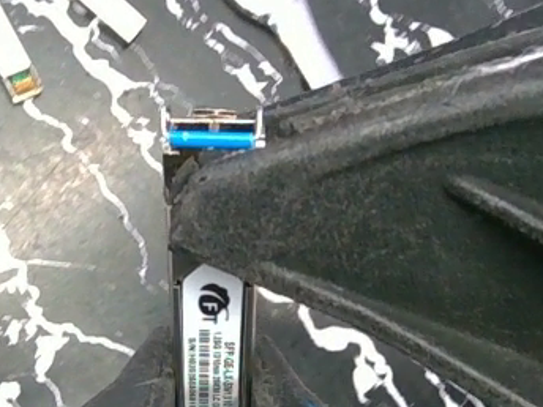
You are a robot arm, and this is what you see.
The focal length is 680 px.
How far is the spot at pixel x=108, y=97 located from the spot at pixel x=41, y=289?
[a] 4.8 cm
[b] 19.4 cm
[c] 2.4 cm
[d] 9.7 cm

d

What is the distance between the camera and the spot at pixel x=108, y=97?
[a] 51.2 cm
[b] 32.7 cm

b

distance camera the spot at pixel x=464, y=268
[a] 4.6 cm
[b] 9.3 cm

b

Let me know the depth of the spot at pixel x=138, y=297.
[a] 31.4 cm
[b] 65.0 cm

a

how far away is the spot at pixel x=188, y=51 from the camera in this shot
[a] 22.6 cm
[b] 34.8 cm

b

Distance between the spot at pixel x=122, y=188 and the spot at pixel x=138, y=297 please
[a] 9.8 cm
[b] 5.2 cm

b

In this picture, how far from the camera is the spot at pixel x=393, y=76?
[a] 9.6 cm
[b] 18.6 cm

a

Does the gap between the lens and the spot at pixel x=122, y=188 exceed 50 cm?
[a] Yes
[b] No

b

